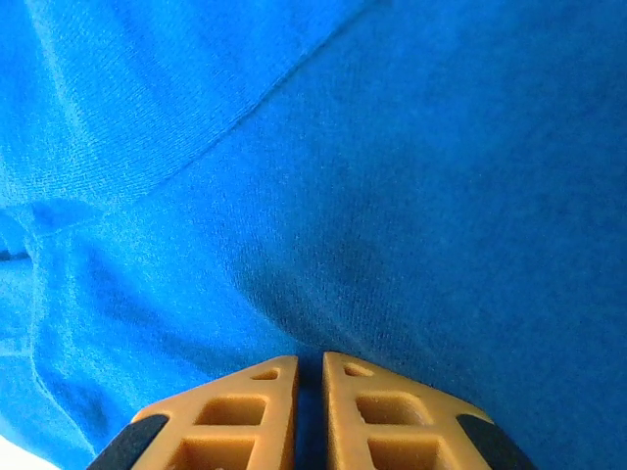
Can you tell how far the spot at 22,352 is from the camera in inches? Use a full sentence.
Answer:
The depth of the spot at 22,352 is 5.8 in.
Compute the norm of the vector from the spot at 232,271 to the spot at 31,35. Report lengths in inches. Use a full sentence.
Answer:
The estimated distance from the spot at 31,35 to the spot at 232,271 is 3.3 in.
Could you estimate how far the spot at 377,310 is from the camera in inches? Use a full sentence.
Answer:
The spot at 377,310 has a depth from the camera of 3.5 in.
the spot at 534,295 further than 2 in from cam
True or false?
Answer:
true
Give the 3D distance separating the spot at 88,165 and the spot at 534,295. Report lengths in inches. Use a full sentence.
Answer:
Measured in 3D, the distance from the spot at 88,165 to the spot at 534,295 is 4.5 in.
